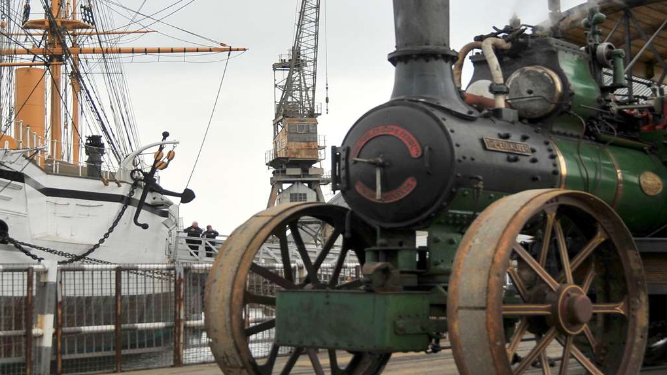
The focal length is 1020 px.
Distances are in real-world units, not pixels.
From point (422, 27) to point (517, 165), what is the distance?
0.96 metres

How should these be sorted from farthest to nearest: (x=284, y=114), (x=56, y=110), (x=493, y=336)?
(x=284, y=114), (x=56, y=110), (x=493, y=336)

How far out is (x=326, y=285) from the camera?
250 inches

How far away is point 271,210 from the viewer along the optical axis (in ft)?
20.3

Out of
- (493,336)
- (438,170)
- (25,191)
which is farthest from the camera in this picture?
(25,191)

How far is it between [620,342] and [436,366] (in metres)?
3.39

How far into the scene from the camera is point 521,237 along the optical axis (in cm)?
790

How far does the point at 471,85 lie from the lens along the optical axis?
21.0ft

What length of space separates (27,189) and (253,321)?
42.9 ft

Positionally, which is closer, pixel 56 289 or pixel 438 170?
pixel 438 170

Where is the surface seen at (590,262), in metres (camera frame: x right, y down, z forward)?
(1.38, 0.40, 5.48)

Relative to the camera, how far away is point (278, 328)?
221 inches

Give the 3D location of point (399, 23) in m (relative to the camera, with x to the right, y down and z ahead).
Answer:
(0.37, -0.93, 5.75)

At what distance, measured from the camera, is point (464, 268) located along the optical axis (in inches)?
181

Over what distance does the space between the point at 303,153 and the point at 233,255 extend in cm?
5634

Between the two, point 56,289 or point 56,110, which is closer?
point 56,289

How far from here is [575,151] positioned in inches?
243

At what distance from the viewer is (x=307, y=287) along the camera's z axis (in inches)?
240

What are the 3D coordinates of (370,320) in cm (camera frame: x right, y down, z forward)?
(19, 67, 519)

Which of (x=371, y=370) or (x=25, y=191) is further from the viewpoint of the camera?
(x=25, y=191)

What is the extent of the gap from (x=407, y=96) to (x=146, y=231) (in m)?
22.3

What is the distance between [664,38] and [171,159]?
748 inches

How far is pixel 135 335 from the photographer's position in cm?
982
